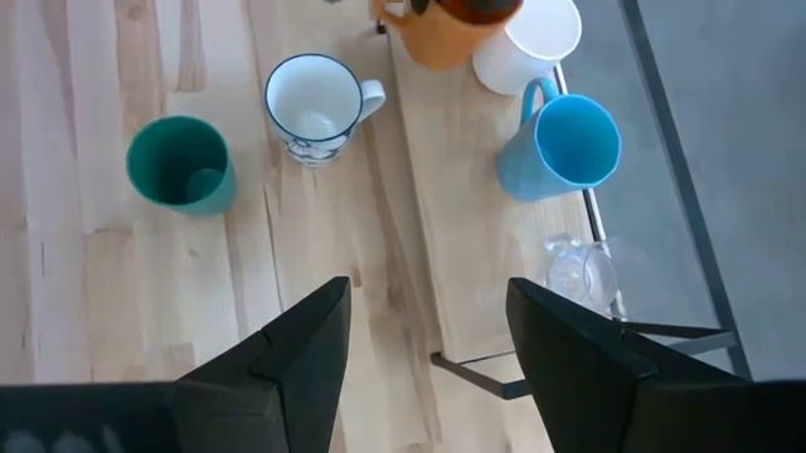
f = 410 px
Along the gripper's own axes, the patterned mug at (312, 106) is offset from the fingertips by 96 mm left, 24 mm up and 317 mm forward.
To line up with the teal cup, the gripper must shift left.
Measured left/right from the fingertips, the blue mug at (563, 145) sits 156 mm right.
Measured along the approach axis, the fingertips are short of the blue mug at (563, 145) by 326 mm.
